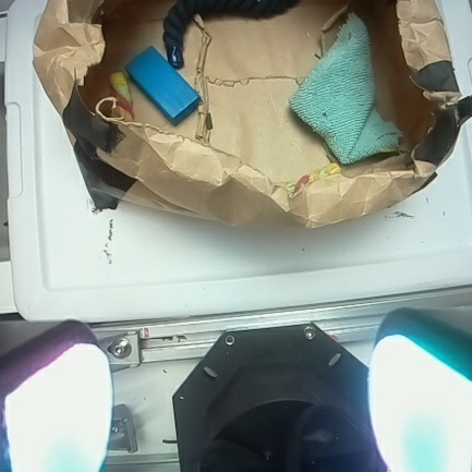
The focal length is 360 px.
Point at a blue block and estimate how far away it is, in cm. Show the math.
Location: (161, 84)
Edge pixels: (136, 57), (189, 113)
Apparent span = sqrt((189 - 136)^2 + (113 - 57)^2) = 77 px
Real span: about 6.6 cm
Distance = focal length * real span / apparent span = 360 * 6.6 / 77 = 30.9 cm
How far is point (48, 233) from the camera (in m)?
0.306
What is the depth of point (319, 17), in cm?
30.4
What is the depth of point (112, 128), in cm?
19.1
